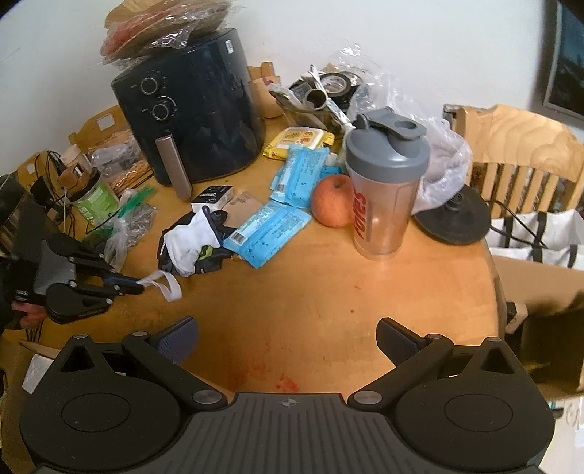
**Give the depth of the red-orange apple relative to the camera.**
Maybe 36.3 cm.

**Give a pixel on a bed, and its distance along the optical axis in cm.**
I can't find the bed in this picture.

